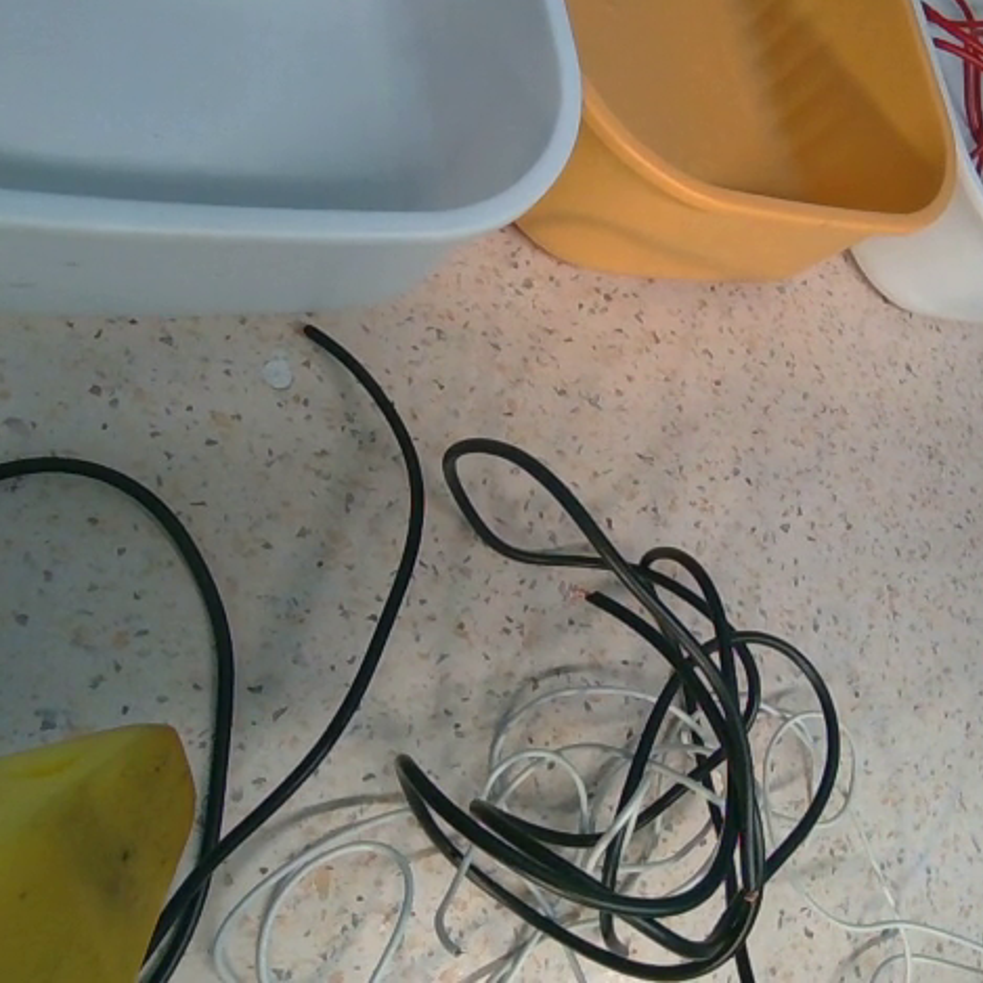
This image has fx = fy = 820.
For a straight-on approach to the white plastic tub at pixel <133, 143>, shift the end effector 112 millimeters left and 56 millimeters up.
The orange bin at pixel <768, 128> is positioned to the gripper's right.
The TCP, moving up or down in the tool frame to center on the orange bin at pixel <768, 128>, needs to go 50 millimeters up.
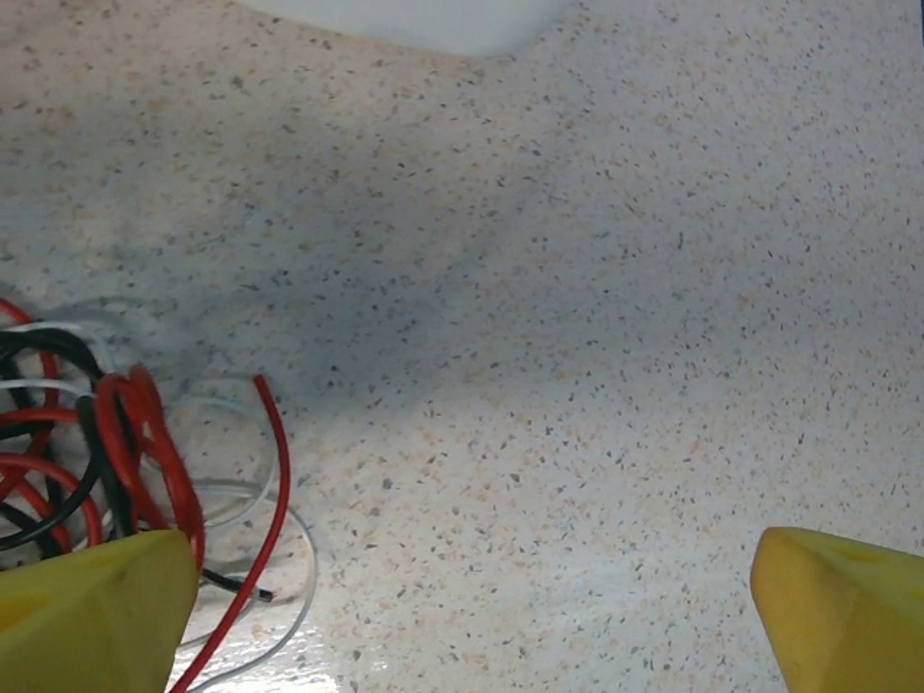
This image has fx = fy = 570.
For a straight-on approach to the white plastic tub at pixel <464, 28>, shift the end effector 2 millimeters left and 86 millimeters up.
